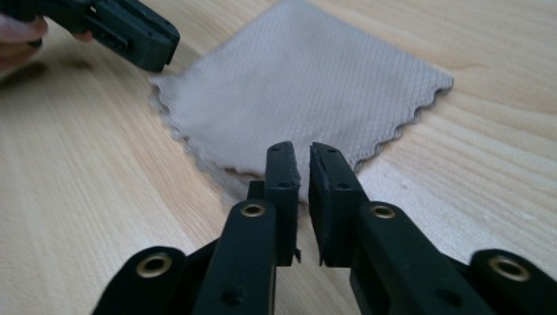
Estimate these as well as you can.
pixel <377, 217> vs pixel <251, 19> nearer camera: pixel <377, 217>
pixel <516, 231> vs pixel <318, 112> nearer camera: pixel <516, 231>
pixel <348, 37> vs pixel <201, 138> nearer camera: pixel <201, 138>
pixel <40, 247> depth (from camera): 14 centimetres
